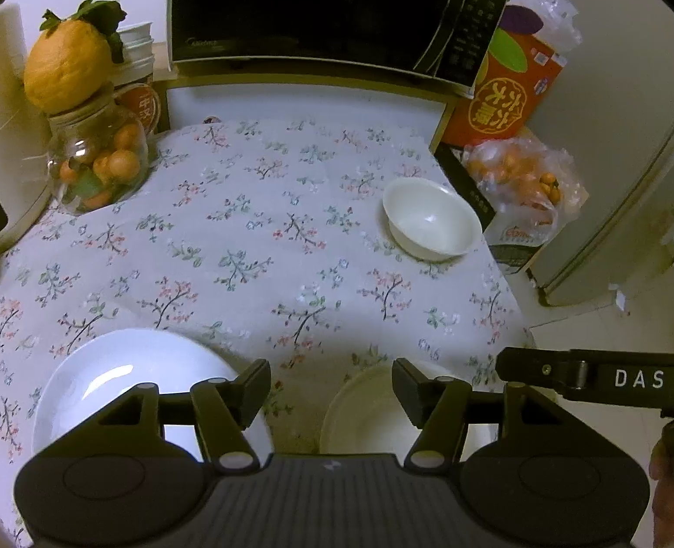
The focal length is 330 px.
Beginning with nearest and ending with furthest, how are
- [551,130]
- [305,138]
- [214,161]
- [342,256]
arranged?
[342,256], [214,161], [305,138], [551,130]

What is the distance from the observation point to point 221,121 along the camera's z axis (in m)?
0.438

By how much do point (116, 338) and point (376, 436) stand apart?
191 millimetres

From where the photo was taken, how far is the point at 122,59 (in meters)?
0.230

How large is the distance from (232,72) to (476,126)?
0.545 meters

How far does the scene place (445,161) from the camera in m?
0.711

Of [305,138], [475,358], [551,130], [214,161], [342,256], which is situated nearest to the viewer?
[475,358]

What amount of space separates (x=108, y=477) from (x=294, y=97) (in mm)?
497

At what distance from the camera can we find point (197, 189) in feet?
1.070

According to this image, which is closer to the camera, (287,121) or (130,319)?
(130,319)

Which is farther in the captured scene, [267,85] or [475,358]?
[267,85]

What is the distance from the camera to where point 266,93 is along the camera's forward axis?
0.419m

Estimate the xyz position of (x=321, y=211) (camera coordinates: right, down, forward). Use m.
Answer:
(-0.016, -0.068, 0.348)

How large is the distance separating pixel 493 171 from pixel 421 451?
671 millimetres

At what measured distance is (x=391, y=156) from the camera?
0.451 meters

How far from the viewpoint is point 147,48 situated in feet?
0.904

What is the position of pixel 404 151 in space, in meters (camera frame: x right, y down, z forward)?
(0.104, -0.189, 0.465)

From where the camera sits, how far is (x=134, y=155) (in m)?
0.293

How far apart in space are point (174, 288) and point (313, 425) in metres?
0.163

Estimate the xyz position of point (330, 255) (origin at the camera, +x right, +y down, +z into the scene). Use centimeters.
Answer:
(-0.7, -1.8, 31.2)

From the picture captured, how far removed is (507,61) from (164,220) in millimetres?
565

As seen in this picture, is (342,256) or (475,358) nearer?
(475,358)

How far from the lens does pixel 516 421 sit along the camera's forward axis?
6.7cm
